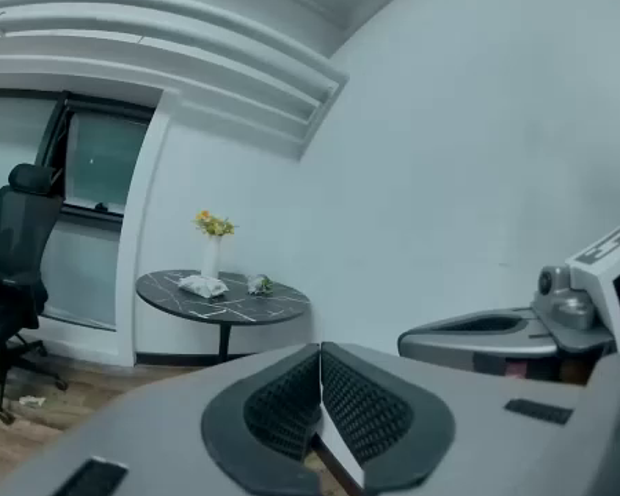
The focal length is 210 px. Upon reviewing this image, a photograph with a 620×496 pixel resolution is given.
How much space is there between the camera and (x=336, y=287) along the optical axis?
92.7 cm

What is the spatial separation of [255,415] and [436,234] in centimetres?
63.3

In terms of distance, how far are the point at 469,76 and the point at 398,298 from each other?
785 mm

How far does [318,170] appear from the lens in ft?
4.053

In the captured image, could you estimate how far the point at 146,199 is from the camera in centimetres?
107.9

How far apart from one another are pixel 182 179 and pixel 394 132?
1238 millimetres

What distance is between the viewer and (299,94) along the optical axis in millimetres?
1333

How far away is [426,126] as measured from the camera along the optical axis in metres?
0.603

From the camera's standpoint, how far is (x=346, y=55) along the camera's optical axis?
1.152 meters

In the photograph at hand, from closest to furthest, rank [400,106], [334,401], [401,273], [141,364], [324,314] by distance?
[334,401]
[401,273]
[400,106]
[324,314]
[141,364]

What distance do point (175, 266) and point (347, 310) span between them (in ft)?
3.580

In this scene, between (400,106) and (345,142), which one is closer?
(400,106)

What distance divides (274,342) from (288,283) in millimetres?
464

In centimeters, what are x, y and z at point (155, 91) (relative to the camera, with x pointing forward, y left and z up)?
(101.2, 104.7, 103.9)

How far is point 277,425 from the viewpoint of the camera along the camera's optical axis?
0.067m

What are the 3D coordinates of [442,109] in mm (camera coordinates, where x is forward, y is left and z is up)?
(545, -443, 471)

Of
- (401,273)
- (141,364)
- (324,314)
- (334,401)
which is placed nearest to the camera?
(334,401)

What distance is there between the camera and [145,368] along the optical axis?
1075mm

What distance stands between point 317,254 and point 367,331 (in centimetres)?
50.5

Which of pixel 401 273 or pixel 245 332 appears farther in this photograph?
pixel 245 332

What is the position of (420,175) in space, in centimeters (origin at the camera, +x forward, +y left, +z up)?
(61.4, -36.5, 24.2)

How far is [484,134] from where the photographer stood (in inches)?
16.84

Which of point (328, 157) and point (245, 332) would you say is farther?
point (245, 332)
